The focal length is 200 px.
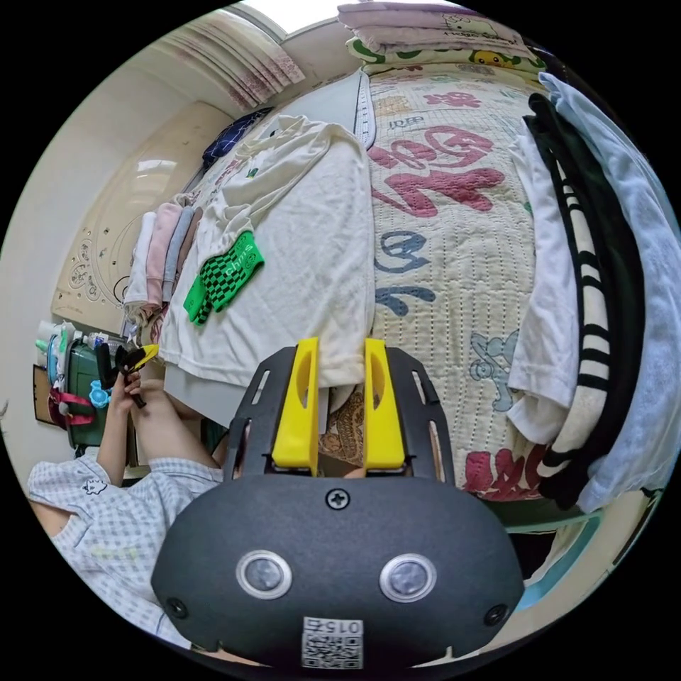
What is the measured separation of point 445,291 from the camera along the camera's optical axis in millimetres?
264

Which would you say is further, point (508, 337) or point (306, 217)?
point (306, 217)

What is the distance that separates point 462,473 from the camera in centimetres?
23.2

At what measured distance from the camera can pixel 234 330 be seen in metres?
0.418

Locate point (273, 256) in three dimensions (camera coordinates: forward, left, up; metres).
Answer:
(0.397, 0.142, 0.198)

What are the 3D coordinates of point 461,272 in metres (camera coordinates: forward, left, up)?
(0.256, -0.186, 0.113)

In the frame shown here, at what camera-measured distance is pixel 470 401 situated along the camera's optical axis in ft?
0.783

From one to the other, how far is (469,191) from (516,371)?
33.8cm

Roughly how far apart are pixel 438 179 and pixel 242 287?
0.498 metres

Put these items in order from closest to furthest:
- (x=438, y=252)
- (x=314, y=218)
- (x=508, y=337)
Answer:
1. (x=508, y=337)
2. (x=438, y=252)
3. (x=314, y=218)

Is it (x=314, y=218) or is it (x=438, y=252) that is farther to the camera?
(x=314, y=218)

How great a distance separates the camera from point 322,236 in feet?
1.149

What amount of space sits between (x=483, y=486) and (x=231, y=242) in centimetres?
74.4

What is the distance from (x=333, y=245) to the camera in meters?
0.337

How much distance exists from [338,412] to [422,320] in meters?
0.187

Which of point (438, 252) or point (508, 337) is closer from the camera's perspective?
point (508, 337)

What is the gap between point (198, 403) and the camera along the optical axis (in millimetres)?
461

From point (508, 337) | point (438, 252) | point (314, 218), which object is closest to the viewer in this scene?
point (508, 337)

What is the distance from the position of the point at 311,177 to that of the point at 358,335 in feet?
1.410

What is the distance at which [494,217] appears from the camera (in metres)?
0.242

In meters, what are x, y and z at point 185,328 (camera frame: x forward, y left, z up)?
(0.560, 0.519, 0.062)

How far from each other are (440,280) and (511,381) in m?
0.177

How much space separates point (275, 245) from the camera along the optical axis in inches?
15.83
